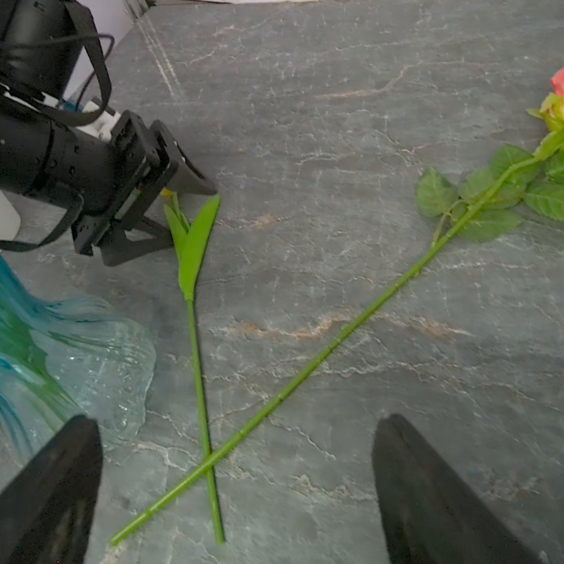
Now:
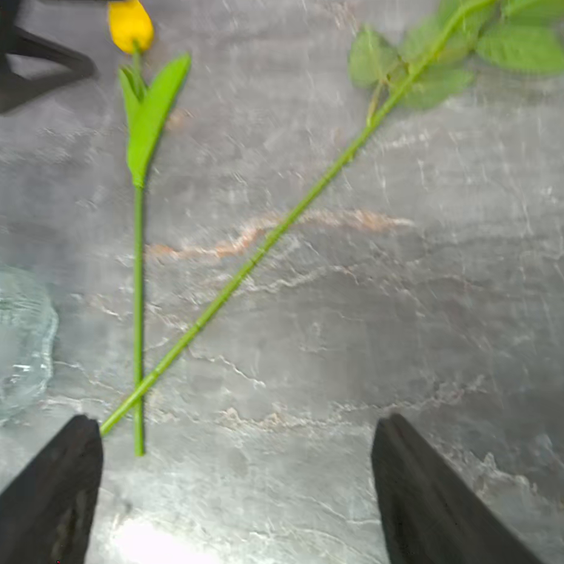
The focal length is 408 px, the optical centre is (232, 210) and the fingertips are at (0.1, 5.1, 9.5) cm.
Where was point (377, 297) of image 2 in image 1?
[439, 394]
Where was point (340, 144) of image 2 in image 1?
[407, 260]
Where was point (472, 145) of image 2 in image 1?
[522, 276]
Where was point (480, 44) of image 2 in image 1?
[528, 196]
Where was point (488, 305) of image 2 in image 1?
[539, 415]
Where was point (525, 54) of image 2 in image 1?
out of view
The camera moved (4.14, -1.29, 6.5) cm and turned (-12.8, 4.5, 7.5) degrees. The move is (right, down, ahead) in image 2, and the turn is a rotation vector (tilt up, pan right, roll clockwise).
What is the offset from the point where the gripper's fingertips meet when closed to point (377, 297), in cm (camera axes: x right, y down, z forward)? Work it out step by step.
Same point in image 1: (439, 394)
Lens distortion: small, but non-square pixels can throw off triangulation
Depth by eye ≈ 22.7 cm
Right of the camera ≈ 8.1 cm
Down from the camera ≈ 4.5 cm
From the fingertips = (right, down, depth) - fingertips = (8.1, 4.5, 22.7) - (0.1, 5.1, 9.5) = (8.0, -0.6, 13.2) cm
Is that point where the fingertips would close? no
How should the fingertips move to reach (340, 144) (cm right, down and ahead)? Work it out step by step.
Same point in image 1: (407, 260)
Lens distortion: small
Corrected for the turn = (407, 260) rotated by (12.8, -4.5, -7.5) degrees = (370, 148)
Shift in x = 370 - 340 = 30 px
Pixels from centre = 370 - 232 = 138 px
Depth = (focal length · move right - pixels from centre · move ahead) / shift = (408 · 4.14 - 138 · 6.5) / 30 = (1689.12 - 897) / 30 = 792.12 / 30 = 26.4 cm
Right of the camera ≈ 7.0 cm
Down from the camera ≈ -4.0 cm
From the fingertips = (right, down, depth) - fingertips = (7.0, -4.0, 26.4) - (0.1, 5.1, 9.5) = (6.9, -9.1, 16.9) cm
Is that point where the fingertips would close? no
